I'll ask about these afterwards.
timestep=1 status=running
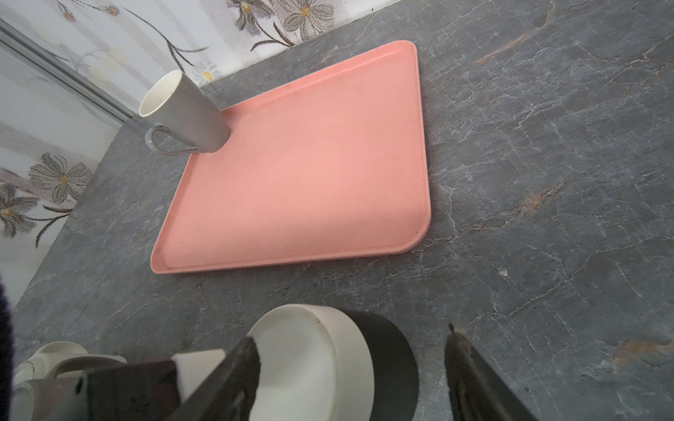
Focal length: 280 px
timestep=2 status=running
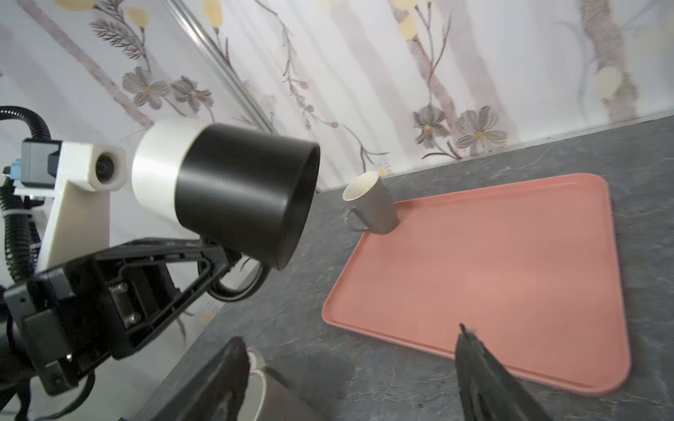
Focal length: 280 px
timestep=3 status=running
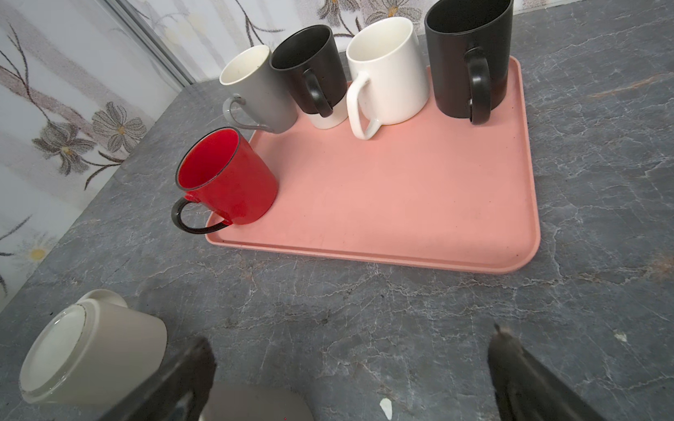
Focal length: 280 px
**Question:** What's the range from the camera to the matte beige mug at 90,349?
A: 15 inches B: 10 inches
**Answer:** B

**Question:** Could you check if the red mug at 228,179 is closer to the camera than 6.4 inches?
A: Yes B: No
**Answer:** B

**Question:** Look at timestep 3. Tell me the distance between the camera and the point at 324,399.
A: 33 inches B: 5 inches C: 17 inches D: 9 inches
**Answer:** D

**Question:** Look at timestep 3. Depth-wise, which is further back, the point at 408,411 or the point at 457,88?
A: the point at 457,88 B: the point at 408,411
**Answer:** A

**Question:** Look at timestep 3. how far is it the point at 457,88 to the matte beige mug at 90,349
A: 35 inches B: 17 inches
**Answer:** B

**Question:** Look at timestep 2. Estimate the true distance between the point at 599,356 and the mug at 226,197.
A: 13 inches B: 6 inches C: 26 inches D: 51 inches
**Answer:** A

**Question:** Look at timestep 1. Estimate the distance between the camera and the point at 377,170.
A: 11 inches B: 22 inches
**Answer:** A

